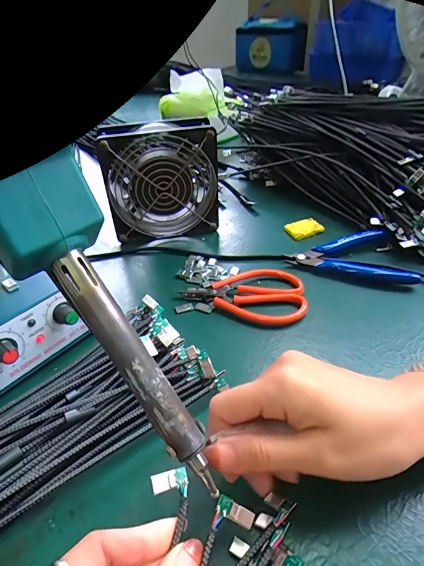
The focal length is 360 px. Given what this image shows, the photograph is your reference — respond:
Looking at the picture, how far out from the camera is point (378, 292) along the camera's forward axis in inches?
13.06

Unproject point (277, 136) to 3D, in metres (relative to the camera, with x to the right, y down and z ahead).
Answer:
(0.091, -0.203, 0.501)

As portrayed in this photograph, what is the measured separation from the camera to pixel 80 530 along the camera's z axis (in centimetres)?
19.7

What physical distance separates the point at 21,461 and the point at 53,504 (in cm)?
3.2

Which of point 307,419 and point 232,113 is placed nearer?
point 307,419

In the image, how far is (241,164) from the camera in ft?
1.80

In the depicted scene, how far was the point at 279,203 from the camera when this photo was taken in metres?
0.49

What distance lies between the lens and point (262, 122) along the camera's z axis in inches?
20.26

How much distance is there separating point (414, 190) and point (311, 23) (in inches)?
38.20

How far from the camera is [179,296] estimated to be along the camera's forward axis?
1.128 feet

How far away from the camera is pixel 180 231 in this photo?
1.392 ft

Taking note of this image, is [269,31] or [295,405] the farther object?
[269,31]

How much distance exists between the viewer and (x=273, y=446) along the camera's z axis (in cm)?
17.4

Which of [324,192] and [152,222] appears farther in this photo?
[324,192]

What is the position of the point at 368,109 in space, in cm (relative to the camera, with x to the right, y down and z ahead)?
(18.1, -20.0, 41.6)

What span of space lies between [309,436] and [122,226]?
30.6 cm

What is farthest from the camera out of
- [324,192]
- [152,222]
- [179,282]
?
[324,192]

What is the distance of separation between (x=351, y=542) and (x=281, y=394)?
0.09m

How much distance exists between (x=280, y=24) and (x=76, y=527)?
132.4 cm

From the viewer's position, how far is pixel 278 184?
1.691 ft

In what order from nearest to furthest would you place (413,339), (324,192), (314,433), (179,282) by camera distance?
(314,433), (413,339), (179,282), (324,192)

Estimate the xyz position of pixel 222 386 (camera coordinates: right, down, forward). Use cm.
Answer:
(0.7, 7.3, 25.3)

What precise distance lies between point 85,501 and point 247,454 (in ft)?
0.34
